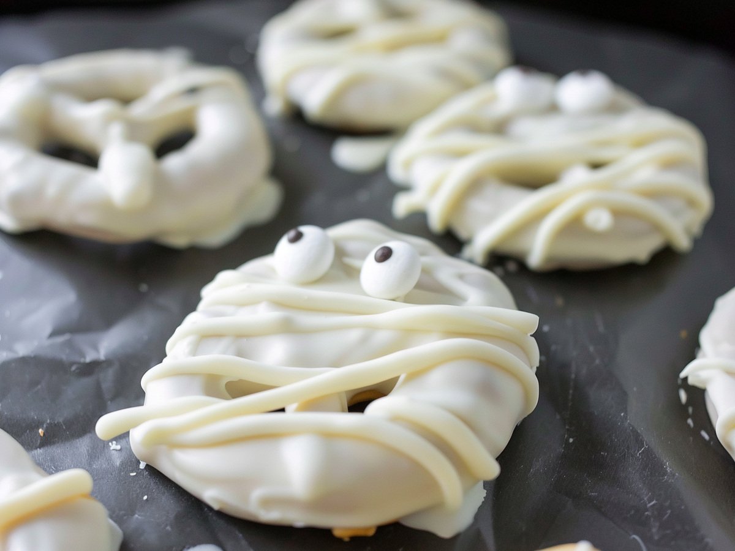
The length of the white chocolate drizzle located at [343, 379] is about 7.1 centimeters.
The true length of the white chocolate covered pretzel located at [332, 360], not its pixel size, is 7.2 centimeters.
Measured across, the candy eye located at [390, 270] comes to 1.1 centimeters.
